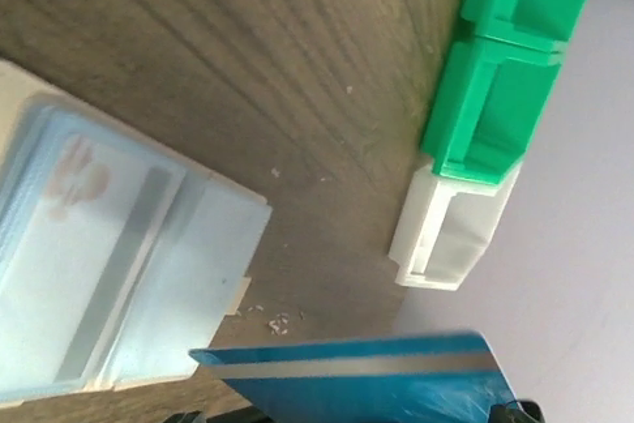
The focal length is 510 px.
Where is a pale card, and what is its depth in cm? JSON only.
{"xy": [106, 253], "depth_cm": 17.7}
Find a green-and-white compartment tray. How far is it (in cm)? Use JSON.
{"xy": [509, 78], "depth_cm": 56.5}
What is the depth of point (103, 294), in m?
0.18
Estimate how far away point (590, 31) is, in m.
0.76
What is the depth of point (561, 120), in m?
0.75
